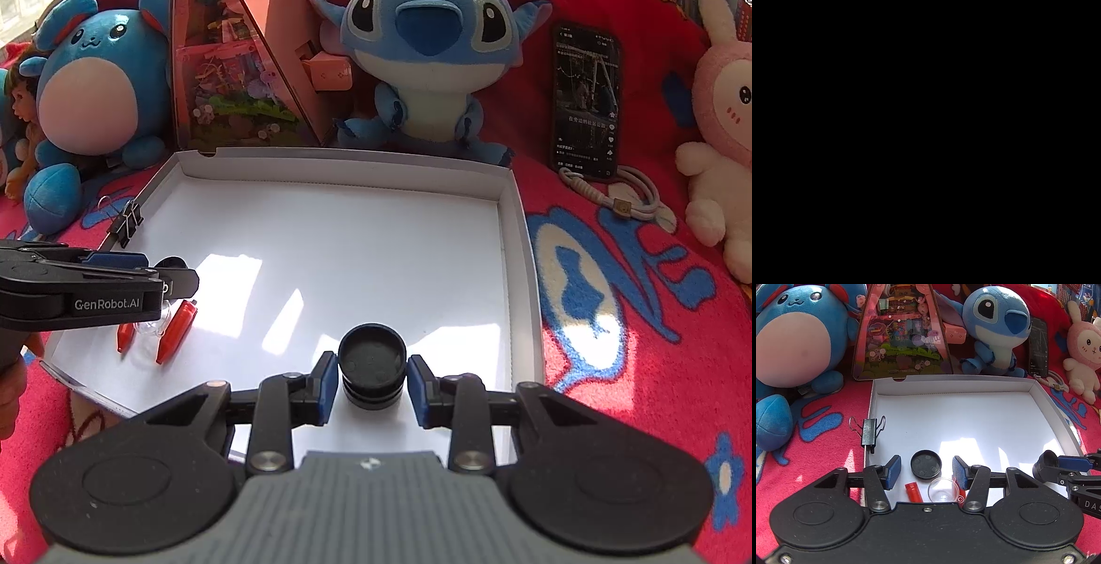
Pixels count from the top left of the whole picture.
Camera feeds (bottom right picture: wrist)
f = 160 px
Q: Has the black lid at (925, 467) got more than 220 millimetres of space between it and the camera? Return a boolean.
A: False
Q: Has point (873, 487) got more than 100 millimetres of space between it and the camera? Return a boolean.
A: False
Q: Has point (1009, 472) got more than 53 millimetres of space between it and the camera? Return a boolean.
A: True
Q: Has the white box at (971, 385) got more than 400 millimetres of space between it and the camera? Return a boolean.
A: False
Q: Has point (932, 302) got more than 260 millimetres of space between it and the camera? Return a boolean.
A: False
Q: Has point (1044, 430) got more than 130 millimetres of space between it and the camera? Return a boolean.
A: True
